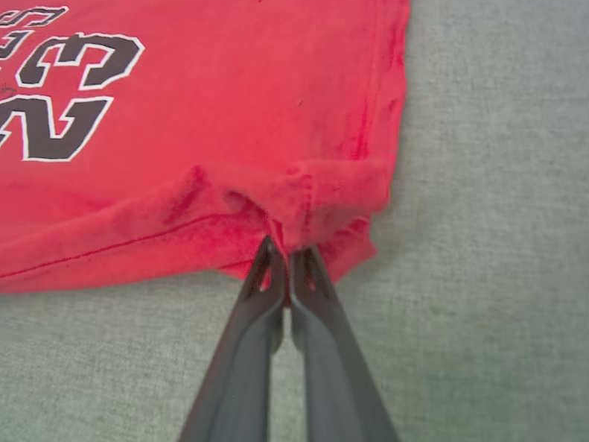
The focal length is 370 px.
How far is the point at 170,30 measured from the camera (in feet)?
0.67

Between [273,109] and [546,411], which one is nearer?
[546,411]

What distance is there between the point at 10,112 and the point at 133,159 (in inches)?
3.77

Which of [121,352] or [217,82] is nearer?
[121,352]

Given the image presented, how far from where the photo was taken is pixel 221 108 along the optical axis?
172 mm

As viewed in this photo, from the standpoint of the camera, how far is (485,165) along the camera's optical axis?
14.5 cm

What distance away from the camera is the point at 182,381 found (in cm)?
12.7

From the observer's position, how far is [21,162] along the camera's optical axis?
0.18m

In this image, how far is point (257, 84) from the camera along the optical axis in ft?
0.57

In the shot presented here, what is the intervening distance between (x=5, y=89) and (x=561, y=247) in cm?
28.9

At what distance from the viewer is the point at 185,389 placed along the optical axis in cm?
12.7

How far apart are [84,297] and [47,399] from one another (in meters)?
0.04

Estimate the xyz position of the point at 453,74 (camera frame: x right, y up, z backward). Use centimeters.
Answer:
(7.2, 6.6, -16.6)

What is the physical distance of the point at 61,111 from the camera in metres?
0.19

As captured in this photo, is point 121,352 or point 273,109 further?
point 273,109

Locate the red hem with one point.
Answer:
[316, 190]

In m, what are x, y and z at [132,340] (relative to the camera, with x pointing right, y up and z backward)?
(-0.061, -0.045, -0.135)
